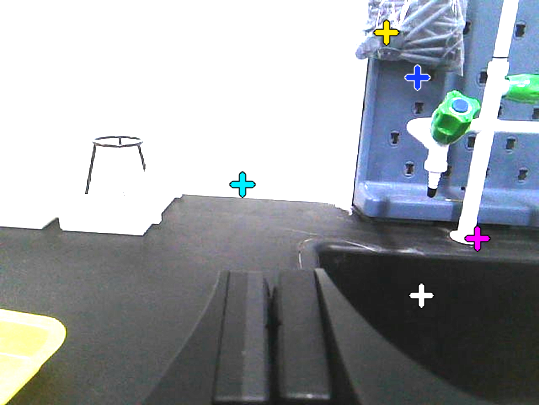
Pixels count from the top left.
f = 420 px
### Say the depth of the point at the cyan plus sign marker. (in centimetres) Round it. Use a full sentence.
The distance from the camera to the point at the cyan plus sign marker is 85 cm.

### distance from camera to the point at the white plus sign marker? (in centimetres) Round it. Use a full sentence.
The depth of the point at the white plus sign marker is 65 cm.

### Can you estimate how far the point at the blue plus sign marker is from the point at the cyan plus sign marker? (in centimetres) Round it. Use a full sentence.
The segment joining the point at the cyan plus sign marker and the point at the blue plus sign marker has a length of 38 cm.

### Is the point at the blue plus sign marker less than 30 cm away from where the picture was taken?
no

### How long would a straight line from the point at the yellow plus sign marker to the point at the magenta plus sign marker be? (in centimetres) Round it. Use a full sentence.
The distance separating the point at the yellow plus sign marker and the point at the magenta plus sign marker is roughly 36 cm.

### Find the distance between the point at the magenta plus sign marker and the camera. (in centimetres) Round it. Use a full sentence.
The photo places the point at the magenta plus sign marker at a depth of 68 cm.

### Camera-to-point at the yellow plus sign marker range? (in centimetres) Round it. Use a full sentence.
The point at the yellow plus sign marker appears at a camera distance of 66 cm.

